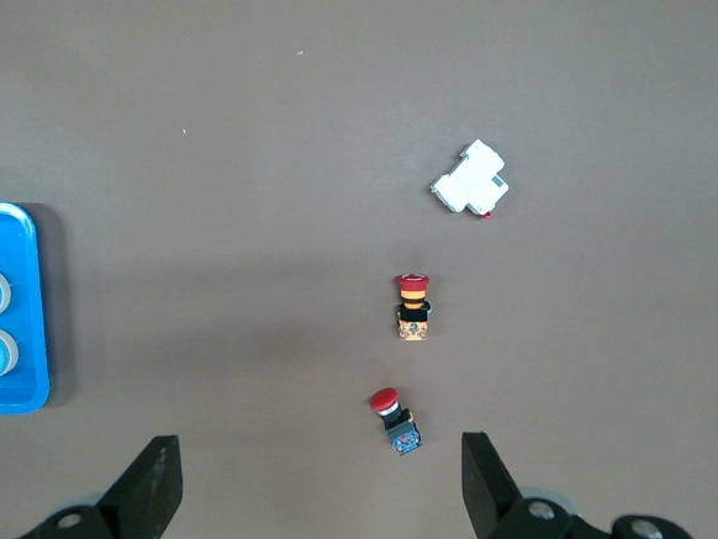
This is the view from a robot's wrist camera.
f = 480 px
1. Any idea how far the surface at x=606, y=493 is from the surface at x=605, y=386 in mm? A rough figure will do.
152 mm
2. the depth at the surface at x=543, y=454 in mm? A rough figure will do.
632 mm
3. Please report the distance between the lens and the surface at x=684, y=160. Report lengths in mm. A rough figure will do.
578 mm
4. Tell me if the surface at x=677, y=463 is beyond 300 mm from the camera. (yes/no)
yes
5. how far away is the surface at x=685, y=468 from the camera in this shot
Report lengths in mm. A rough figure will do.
635 mm
